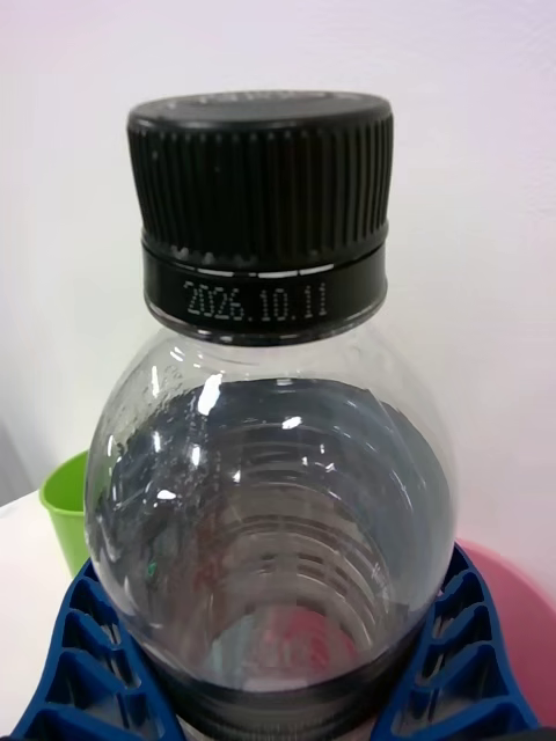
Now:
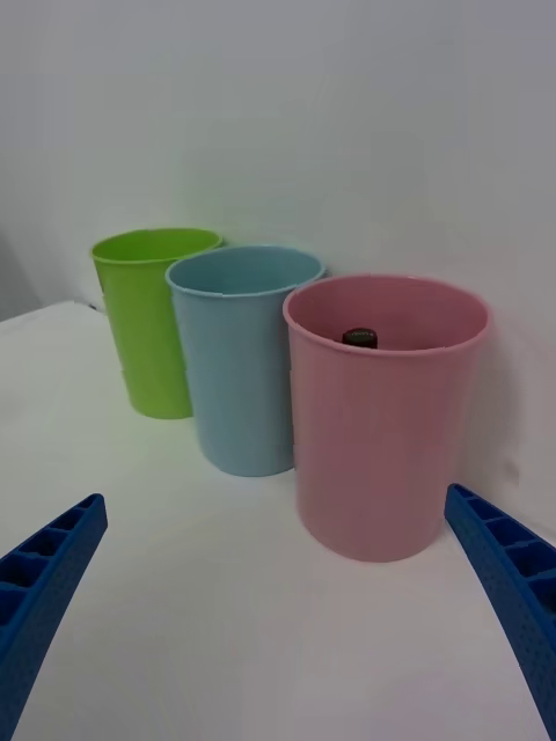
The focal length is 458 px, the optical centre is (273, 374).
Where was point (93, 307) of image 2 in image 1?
hidden
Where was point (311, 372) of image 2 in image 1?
out of view
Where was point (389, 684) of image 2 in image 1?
out of view
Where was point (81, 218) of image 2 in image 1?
[59, 405]
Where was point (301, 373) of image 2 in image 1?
out of view
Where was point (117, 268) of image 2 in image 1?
[67, 521]
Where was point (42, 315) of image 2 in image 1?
[19, 508]
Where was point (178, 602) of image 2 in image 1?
out of view
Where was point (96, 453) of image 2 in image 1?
out of view
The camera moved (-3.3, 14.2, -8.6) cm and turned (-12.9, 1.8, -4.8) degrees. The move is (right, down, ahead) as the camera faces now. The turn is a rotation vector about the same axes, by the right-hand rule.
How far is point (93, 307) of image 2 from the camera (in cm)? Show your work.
In image 1: hidden, so can't triangulate
Depth by eye ≈ 98.5 cm
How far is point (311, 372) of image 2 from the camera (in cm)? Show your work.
In image 1: out of view, so can't triangulate
Depth by eye ≈ 34.8 cm
